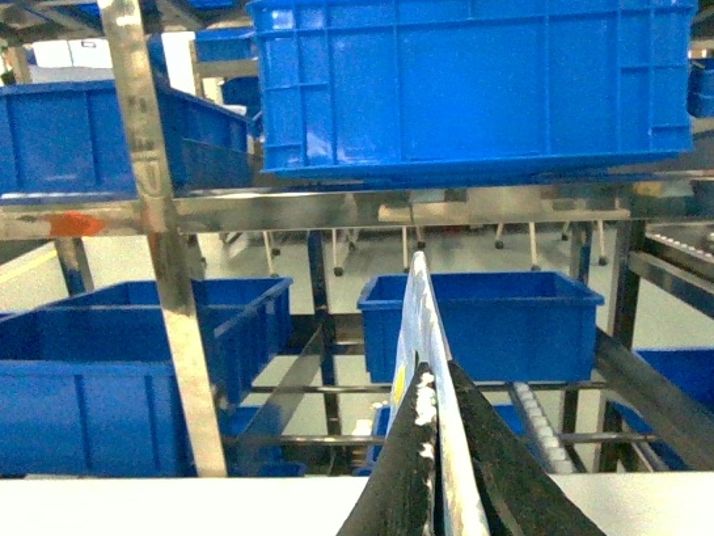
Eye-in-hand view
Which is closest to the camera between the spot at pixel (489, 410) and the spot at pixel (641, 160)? The spot at pixel (489, 410).
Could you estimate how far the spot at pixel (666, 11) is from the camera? 442 mm.
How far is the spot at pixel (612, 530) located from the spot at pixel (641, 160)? 370 mm.
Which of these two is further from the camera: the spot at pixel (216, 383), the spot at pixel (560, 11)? The spot at pixel (216, 383).
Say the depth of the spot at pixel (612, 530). 519 mm.
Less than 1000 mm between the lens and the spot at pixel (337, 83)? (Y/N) Y.
